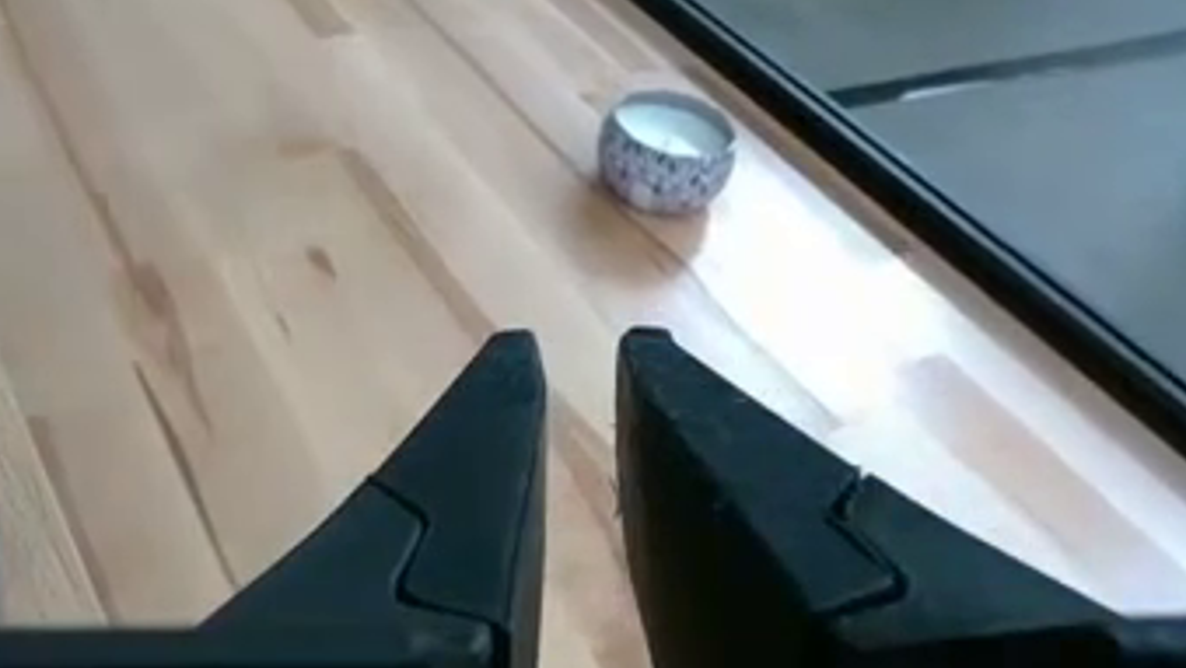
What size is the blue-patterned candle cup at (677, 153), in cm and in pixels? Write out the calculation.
Physical size ≈ 6.0 cm
Opposite edges: (599, 153), (732, 153)
Size in the image = 732 - 599 = 133 px
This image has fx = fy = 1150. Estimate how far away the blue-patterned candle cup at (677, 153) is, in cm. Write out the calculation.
Distance = focal length · physical size / size in the image = 1150 · 6.0 / 133 = 51.9 cm
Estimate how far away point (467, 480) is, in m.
0.075
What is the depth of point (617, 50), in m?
0.645
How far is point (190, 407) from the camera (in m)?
0.386
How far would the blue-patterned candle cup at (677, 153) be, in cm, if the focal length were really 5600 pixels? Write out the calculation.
Distance = focal length · physical size / size in the image = 5600 · 6.0 / 133 = 252.6 cm
